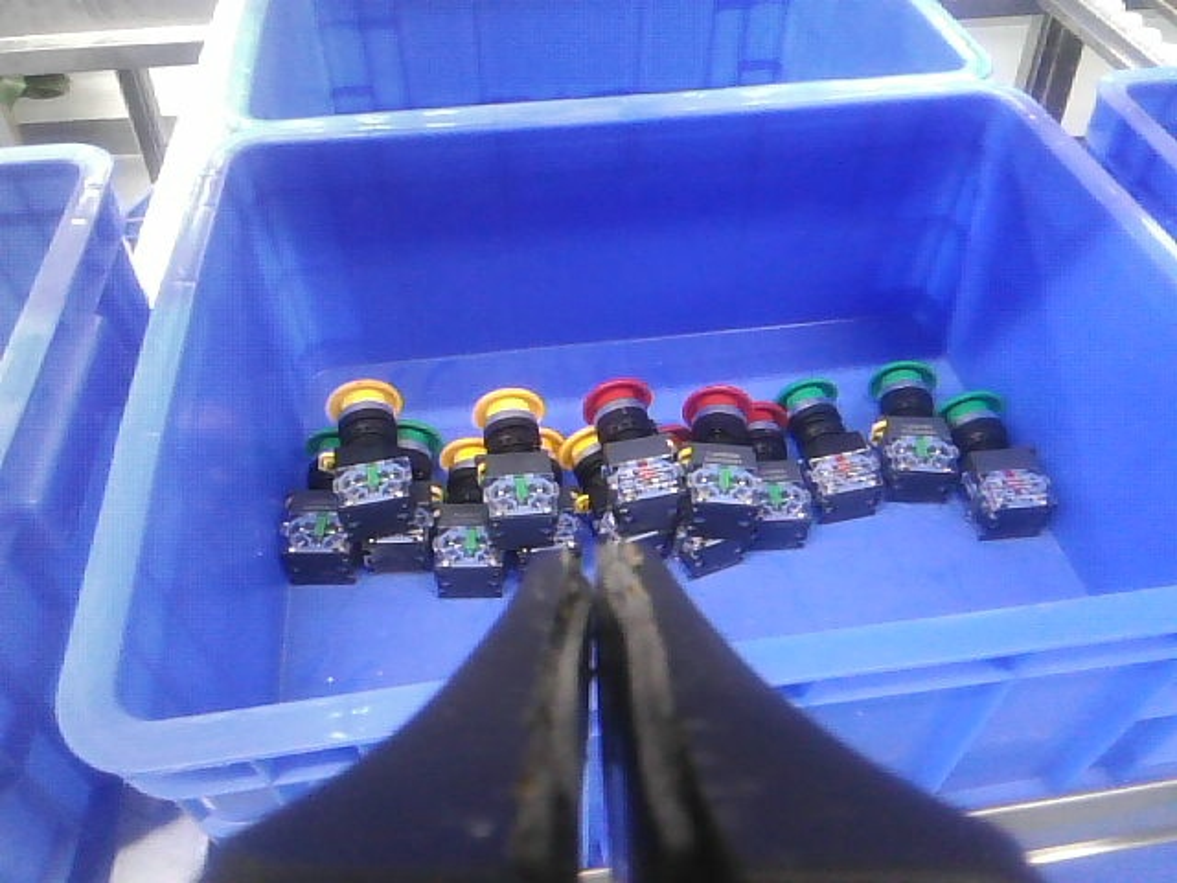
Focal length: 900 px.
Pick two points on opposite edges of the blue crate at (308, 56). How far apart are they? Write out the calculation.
Actual size ≈ 42.6 cm
Opposite edges: (234, 59), (986, 59)
Size in the image = 986 - 234 = 752 px
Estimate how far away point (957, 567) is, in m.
0.461
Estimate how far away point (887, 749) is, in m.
0.322
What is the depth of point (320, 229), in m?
0.485
